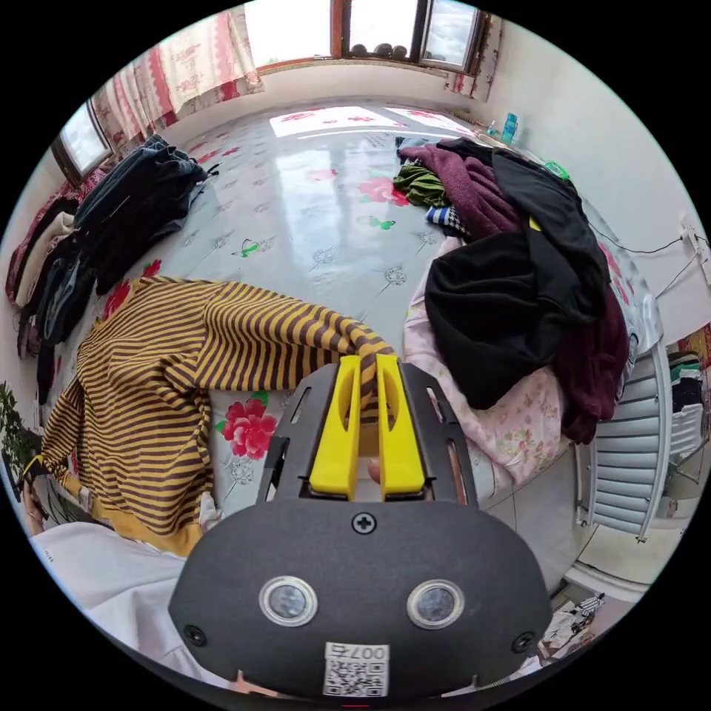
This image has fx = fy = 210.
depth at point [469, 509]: 1.8 inches
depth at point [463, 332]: 10.4 inches
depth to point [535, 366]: 8.3 inches
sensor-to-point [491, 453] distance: 9.3 inches
